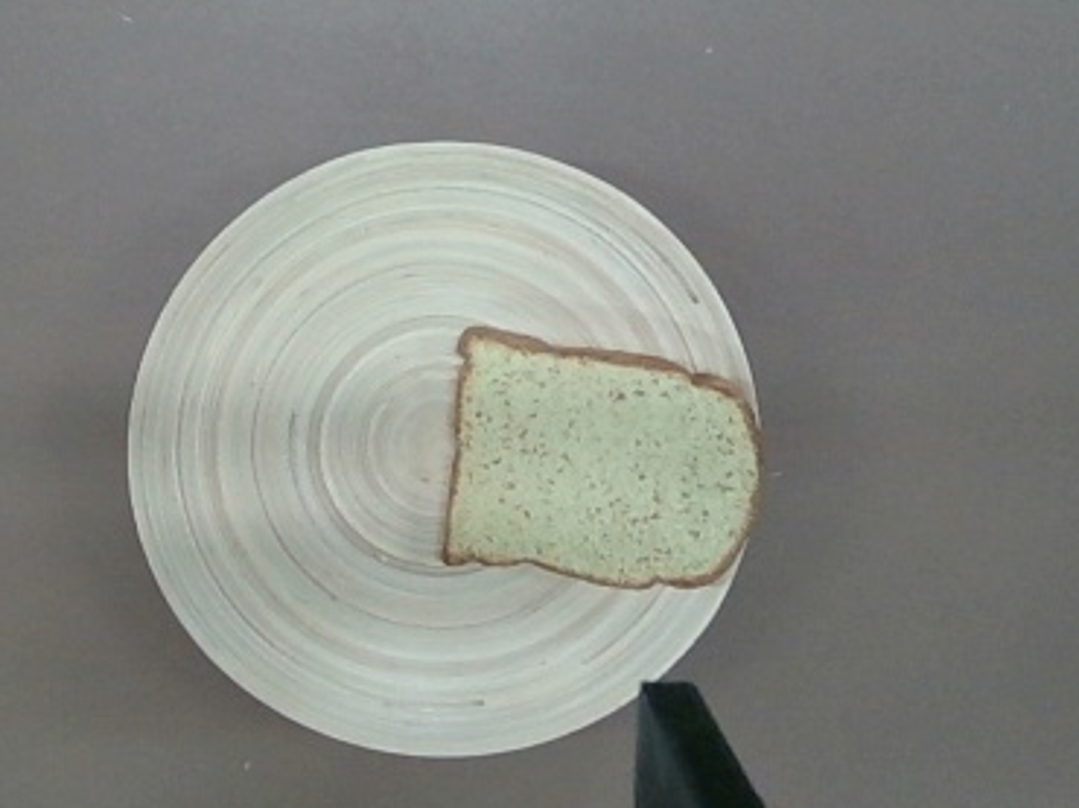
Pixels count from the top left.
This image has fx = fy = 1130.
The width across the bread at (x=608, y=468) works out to 138 millimeters.
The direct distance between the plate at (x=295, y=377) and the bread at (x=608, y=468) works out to 154 millimeters.
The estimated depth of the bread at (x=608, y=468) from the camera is 521 millimeters.
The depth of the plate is 551 millimeters.
